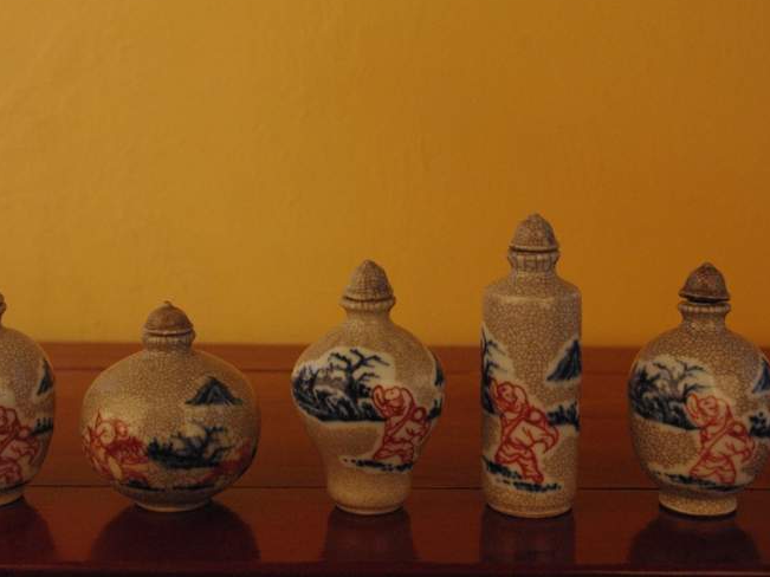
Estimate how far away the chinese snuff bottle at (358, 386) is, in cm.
40.2
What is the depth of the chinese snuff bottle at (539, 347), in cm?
40.1
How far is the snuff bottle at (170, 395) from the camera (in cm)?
40.8
